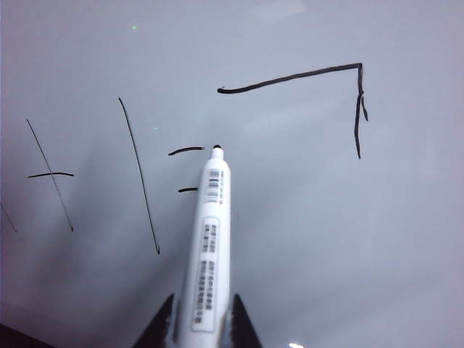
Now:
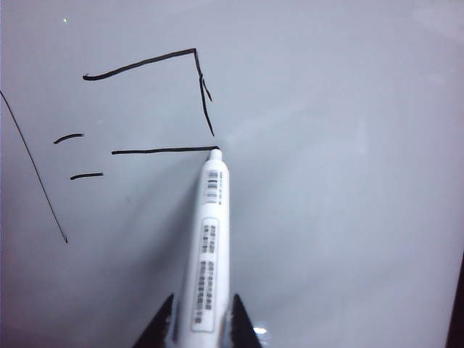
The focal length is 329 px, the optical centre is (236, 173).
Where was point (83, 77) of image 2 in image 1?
[218, 90]
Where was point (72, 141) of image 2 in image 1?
[190, 153]
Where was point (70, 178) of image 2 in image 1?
[178, 191]
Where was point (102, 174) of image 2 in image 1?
hidden
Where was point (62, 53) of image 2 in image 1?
[199, 64]
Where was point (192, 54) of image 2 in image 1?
[356, 69]
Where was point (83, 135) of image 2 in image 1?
[202, 148]
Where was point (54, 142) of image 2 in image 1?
[169, 153]
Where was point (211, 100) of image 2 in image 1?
[366, 119]
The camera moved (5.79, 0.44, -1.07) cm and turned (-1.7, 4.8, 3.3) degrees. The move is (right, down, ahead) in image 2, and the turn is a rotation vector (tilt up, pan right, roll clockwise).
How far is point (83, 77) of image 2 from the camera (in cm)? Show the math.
Same point in image 1: (218, 90)
Lens distortion: small
Corrected for the turn = (218, 90) rotated by (1.7, -4.8, -3.3) degrees = (185, 81)
Parallax in x = 185 - 83 = 102 px
Pixels from centre = 185 - 236 = -51 px
Depth = (focal length × move right - pixels from centre × move ahead) / parallax = (329 × 5.79 - (-51) × (-1.07)) / 102 = (1904.91 - 54.57) / 102 = 1850.34 / 102 = 18.1 cm
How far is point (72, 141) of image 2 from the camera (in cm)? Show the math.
Same point in image 1: (190, 153)
Lens distortion: small
Corrected for the turn = (190, 153) rotated by (1.7, -4.8, -3.3) degrees = (160, 146)
Parallax in x = 160 - 72 = 88 px
Pixels from centre = 160 - 236 = -76 px
Depth = (focal length × move right - pixels from centre × move ahead) / parallax = (329 × 5.79 - (-76) × (-1.07)) / 88 = (1904.91 - 81.32) / 88 = 1823.59 / 88 = 20.7 cm
